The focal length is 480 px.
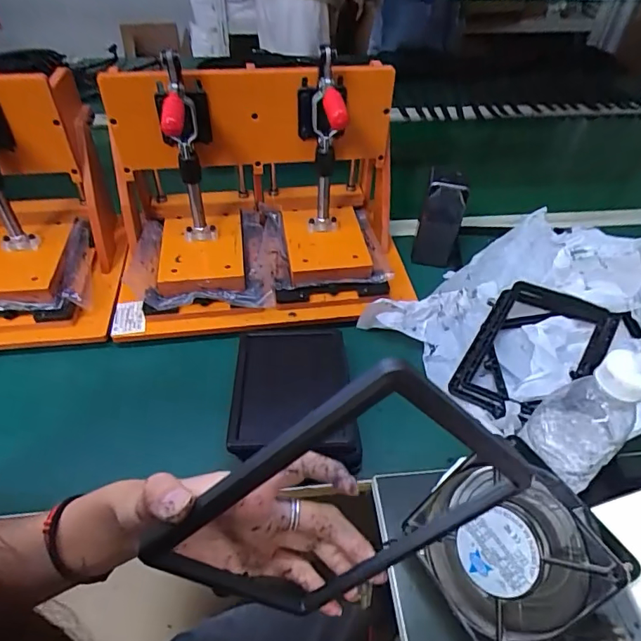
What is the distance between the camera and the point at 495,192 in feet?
3.175

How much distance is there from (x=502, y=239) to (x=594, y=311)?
17.9cm

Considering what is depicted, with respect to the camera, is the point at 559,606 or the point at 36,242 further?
the point at 36,242

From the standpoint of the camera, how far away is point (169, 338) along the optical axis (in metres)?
0.583

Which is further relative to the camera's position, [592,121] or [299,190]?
[592,121]

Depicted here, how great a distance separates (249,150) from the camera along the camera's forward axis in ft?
1.977

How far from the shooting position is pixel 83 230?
0.650m

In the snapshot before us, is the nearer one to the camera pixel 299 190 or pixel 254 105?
pixel 254 105

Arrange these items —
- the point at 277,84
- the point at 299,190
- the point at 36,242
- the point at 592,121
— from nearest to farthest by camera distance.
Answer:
the point at 277,84 → the point at 36,242 → the point at 299,190 → the point at 592,121

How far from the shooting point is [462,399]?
20.32 inches

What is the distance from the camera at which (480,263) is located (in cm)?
67.2

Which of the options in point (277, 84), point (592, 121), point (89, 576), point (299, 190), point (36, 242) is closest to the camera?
point (89, 576)

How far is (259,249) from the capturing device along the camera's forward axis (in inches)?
25.32

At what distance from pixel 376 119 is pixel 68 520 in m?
0.544

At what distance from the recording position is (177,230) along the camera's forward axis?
642 mm

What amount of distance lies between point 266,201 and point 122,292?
9.51 inches

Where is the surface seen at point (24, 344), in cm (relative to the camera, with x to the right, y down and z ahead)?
(-34.3, 2.7, 55.9)

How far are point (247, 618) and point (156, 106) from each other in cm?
58.6

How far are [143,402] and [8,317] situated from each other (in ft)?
0.598

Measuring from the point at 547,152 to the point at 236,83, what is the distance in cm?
93.3

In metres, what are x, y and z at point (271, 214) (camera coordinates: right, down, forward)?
(-0.068, -0.148, 0.675)

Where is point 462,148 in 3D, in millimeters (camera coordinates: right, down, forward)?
(345, -417, 1172)

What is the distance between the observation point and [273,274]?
0.597m
